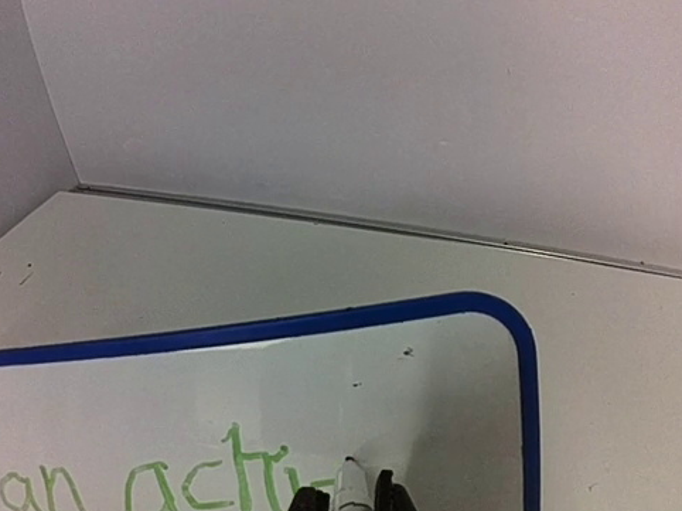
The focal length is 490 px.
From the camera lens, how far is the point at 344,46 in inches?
17.73

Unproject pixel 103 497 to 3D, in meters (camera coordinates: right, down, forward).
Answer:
(-0.081, 0.083, 0.140)

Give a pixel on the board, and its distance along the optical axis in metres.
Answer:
(188,402), 0.137 metres

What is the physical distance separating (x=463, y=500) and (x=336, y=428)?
0.048 m

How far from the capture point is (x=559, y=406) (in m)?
0.321

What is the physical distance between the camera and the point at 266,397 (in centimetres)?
13.6

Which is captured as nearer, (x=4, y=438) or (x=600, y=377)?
(x=4, y=438)

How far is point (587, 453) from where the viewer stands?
0.936 ft

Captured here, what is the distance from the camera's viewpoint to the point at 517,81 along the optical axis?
0.405 metres

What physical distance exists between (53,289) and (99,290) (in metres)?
0.071

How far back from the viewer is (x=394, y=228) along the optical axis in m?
0.558

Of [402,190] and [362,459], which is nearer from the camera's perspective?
[362,459]

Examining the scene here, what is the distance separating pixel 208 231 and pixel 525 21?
407 millimetres

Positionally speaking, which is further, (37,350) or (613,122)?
(613,122)

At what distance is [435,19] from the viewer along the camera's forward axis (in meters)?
0.401

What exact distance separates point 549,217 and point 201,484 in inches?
17.20

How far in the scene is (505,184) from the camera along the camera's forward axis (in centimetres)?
47.1

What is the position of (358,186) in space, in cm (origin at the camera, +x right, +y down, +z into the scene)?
(2.0, -7.8, 54.4)
